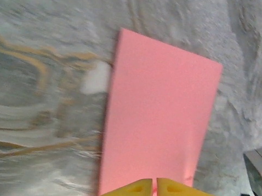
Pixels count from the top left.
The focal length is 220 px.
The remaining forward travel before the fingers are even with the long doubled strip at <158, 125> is 0.061 m.
